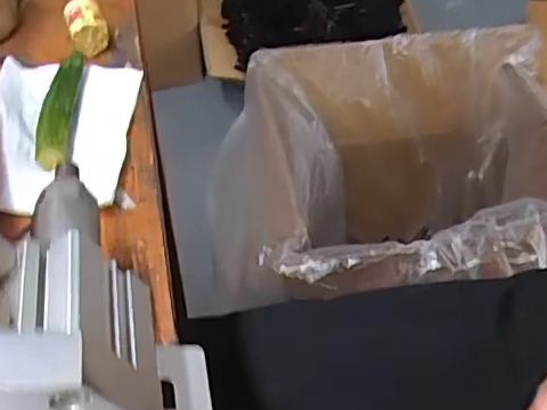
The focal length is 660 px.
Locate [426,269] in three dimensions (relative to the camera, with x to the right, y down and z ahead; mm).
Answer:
(157, 66, 685)

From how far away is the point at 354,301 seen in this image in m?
0.500

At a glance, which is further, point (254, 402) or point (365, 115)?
point (365, 115)

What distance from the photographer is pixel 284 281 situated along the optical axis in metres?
0.685

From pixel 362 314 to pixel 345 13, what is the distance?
108.7cm

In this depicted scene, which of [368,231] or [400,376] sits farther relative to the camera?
[368,231]

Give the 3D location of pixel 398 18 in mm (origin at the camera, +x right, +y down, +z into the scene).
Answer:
(303, -452, 1608)

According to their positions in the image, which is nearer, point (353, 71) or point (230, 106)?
point (353, 71)

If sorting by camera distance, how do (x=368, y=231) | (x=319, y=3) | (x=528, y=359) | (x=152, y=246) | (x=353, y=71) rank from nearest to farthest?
(x=152, y=246) < (x=528, y=359) < (x=353, y=71) < (x=368, y=231) < (x=319, y=3)

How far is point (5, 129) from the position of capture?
15.45 inches

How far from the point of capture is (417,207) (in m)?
1.188

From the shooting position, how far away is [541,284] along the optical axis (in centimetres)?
49.3

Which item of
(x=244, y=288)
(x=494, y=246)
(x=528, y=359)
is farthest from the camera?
(x=244, y=288)

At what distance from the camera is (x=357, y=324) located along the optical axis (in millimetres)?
480

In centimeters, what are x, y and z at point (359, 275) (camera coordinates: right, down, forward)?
(8.8, 7.2, 68.3)

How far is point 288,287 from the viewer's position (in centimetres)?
68.2

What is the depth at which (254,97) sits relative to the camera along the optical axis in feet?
2.996

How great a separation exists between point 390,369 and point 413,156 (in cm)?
69.3

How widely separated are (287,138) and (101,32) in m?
0.375

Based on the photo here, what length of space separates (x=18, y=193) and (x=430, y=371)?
0.965 ft

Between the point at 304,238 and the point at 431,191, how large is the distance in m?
0.521

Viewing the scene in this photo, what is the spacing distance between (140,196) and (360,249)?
362 millimetres

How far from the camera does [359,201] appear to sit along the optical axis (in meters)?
1.149
